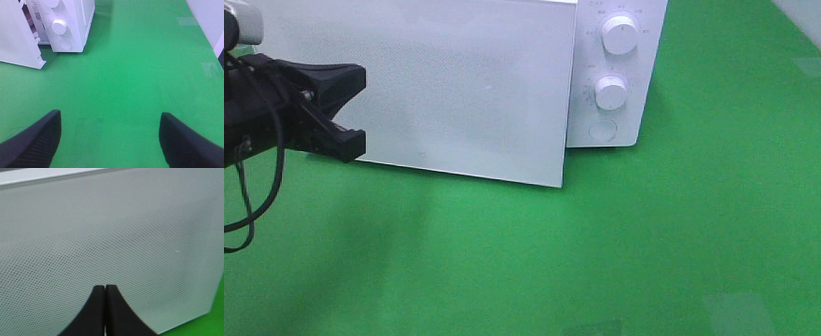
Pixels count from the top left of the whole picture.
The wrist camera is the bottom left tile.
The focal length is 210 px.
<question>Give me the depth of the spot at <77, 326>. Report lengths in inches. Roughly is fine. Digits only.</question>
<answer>3</answer>
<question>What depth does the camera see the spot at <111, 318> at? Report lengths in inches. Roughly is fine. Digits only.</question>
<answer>3</answer>
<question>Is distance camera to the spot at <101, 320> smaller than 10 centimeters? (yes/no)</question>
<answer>Yes.</answer>
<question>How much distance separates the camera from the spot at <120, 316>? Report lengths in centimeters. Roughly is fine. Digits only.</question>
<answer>8</answer>
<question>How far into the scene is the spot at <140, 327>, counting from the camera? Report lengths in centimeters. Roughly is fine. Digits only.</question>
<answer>8</answer>
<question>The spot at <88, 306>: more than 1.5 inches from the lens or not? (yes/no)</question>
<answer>Yes.</answer>
